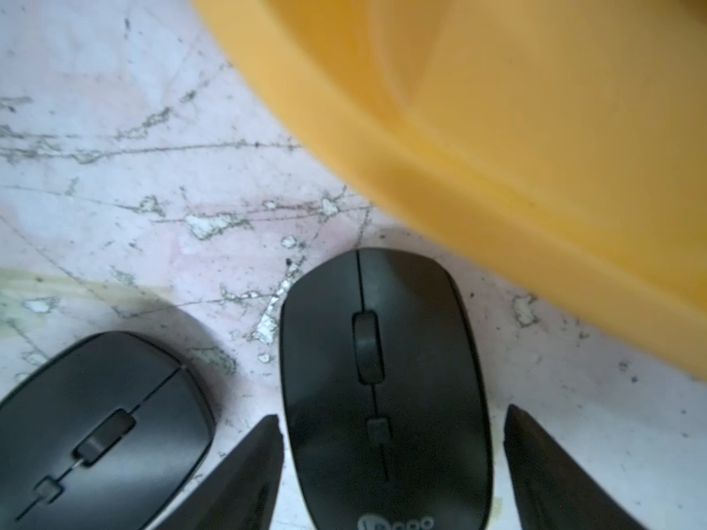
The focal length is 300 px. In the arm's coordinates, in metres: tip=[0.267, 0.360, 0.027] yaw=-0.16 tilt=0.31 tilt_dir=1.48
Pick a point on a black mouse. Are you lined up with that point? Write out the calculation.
Black mouse: at (376, 358)
Where the gripper would land: (393, 432)
Error right in the picture ≈ -0.004 m
Error up in the picture ≈ 0.027 m
Picture right, in the arm's axes = (cos(yaw), sin(yaw)) = (cos(-0.16), sin(-0.16)) = (0.987, -0.159)
Picture up, in the arm's axes = (-sin(yaw), cos(yaw)) = (0.159, 0.987)
Move = error right * picture right + error up * picture up = -0.004 * (0.987, -0.159) + 0.027 * (0.159, 0.987) = (0.000, 0.027) m
Target = tip + move = (0.267, 0.360) + (0.000, 0.027) = (0.267, 0.387) m
Distance to move = sqrt(0.000^2 + 0.027^2) = 0.027 m
Lined up (within 0.02 m)? 0.027 >= 0.02, so no
